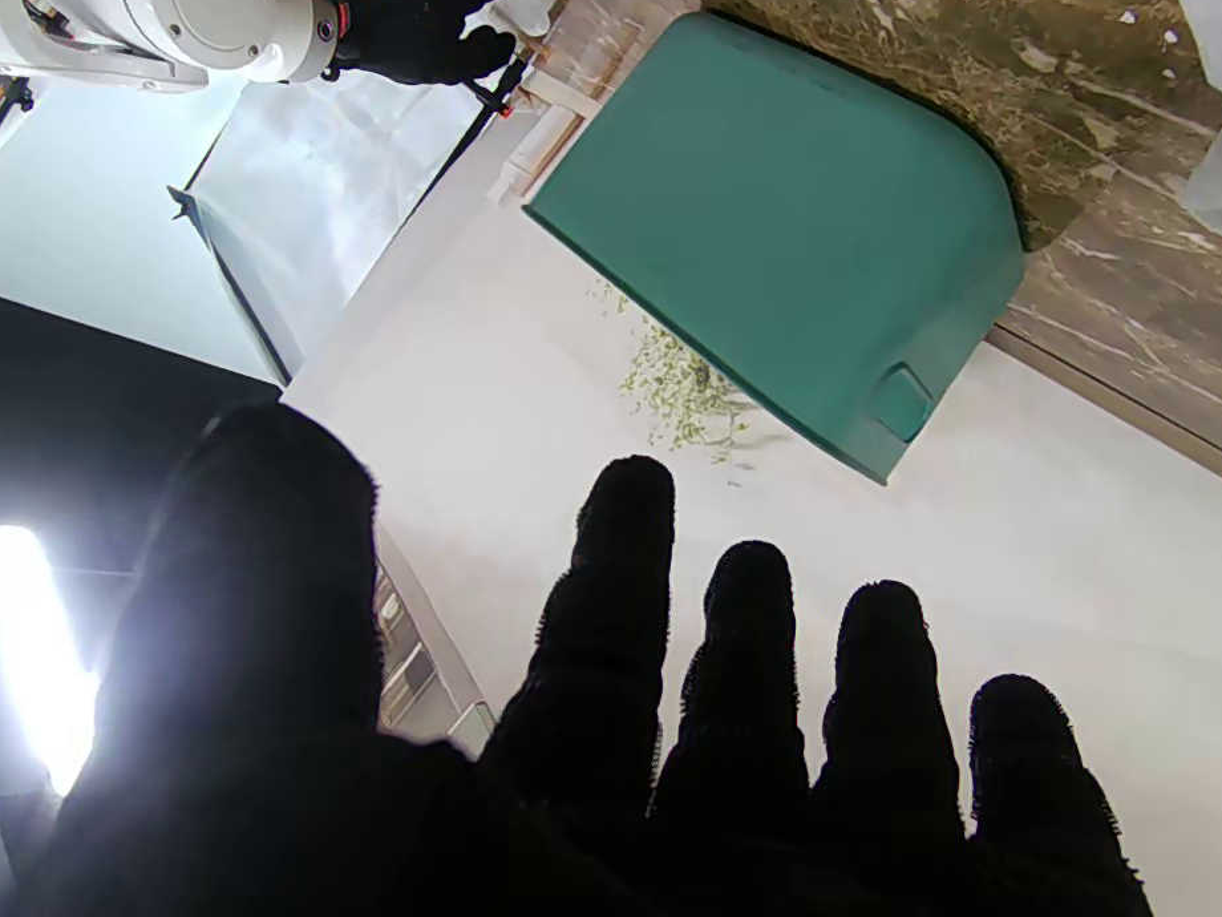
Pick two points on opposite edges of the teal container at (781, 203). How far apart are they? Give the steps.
Real size ≈ 14.0 cm
Edge pixels: (699, 353), (891, 91)
Apparent size = √((891 − 699)² + (353 − 91)²) = 325 px
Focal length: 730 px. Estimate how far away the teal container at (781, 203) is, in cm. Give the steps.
Distance = focal length × real size ÷ apparent size = 730 × 14.0 ÷ 325 = 31.4 cm
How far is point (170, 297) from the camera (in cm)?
315.5
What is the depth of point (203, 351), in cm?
338.8
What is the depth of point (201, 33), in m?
0.39
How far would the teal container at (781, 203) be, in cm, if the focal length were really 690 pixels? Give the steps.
Distance = focal length × real size ÷ apparent size = 690 × 14.0 ÷ 325 = 29.7 cm
